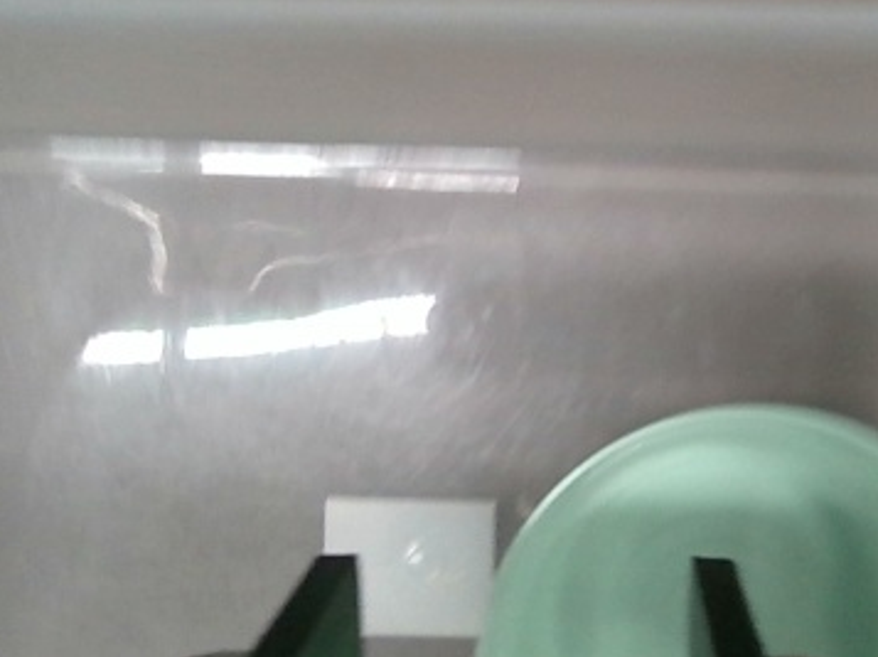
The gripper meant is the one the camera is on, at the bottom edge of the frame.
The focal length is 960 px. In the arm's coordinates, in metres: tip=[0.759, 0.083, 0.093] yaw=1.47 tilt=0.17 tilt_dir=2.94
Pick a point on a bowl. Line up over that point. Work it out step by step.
Bowl: at (844, 591)
Where the gripper would land: (536, 553)
Gap right in the image ≈ 0.081 m
Gap up in the image ≈ -0.014 m
Image right, in the arm's axes = (cos(yaw), sin(yaw)) = (cos(1.47), sin(1.47)) = (0.101, 0.995)
Image up, in the arm's axes = (-sin(yaw), cos(yaw)) = (-0.995, 0.101)
Move = gap right · image right + gap up · image up = 0.081 · (0.101, 0.995) + (-0.014) · (-0.995, 0.101) = (0.022, 0.079) m
Target = tip + move = (0.759, 0.083) + (0.022, 0.079) = (0.781, 0.162) m
Length of the move = √(0.022² + 0.079²) = 0.082 m
Lined up to begin with (within 0.02 m)? 0.082 ≥ 0.02, so no
